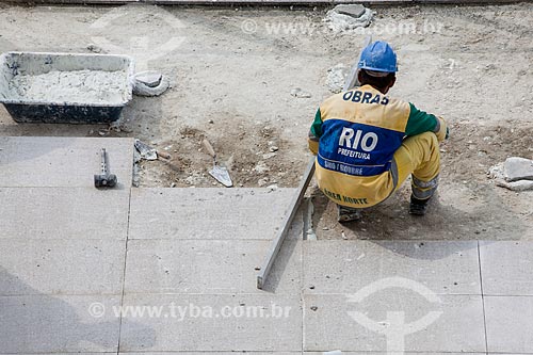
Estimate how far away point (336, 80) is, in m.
16.52
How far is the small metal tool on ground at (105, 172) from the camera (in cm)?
1377.9
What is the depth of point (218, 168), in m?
14.52
